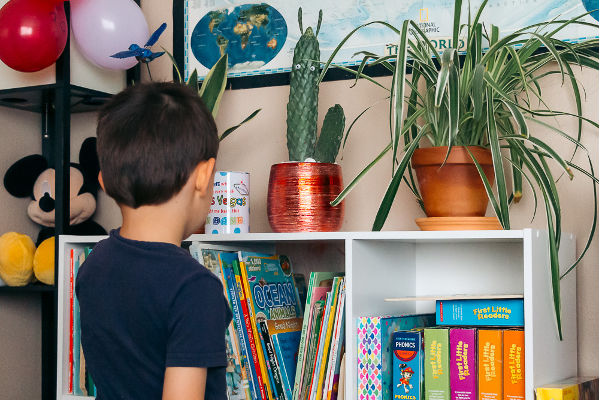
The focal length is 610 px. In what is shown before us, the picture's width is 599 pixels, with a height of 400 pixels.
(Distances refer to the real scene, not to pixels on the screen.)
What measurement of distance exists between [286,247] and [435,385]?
618 millimetres

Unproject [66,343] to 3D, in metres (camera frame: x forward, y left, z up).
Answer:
(1.53, 0.58, -0.36)

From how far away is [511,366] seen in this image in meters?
1.12

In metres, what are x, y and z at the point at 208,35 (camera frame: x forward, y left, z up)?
(1.79, 0.27, 0.48)

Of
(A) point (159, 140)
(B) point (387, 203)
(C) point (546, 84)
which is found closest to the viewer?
(A) point (159, 140)

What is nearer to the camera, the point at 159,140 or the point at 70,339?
the point at 159,140

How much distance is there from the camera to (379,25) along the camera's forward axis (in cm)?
159

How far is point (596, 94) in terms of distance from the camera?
4.57ft

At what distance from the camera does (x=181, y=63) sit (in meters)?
1.83

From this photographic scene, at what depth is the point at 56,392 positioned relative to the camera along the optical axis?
5.02 ft

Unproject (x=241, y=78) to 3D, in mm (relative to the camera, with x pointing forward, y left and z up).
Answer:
(1759, 167, 347)

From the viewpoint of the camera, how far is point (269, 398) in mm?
1301

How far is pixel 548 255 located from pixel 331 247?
0.59m

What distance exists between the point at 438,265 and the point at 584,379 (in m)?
0.40

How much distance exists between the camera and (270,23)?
1.72 metres

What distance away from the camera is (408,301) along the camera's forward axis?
1.48 metres

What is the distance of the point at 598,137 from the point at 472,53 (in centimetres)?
34

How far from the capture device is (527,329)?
3.50 feet

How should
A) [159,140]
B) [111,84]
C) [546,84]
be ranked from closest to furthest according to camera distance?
[159,140]
[546,84]
[111,84]

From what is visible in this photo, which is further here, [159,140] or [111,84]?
[111,84]

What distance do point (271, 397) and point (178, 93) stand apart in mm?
731

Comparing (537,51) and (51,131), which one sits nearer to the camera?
(537,51)

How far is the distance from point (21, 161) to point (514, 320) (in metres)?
1.46
